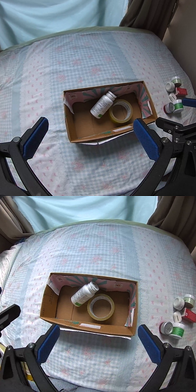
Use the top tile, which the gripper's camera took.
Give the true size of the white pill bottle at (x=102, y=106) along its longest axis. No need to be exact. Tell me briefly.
Best guess, 11 centimeters.
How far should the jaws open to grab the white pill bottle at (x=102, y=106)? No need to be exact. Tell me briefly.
Approximately 5 centimeters.
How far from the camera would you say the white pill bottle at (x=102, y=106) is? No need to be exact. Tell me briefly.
Close to 35 centimeters.
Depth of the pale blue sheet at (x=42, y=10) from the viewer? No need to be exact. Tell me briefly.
About 58 centimeters.
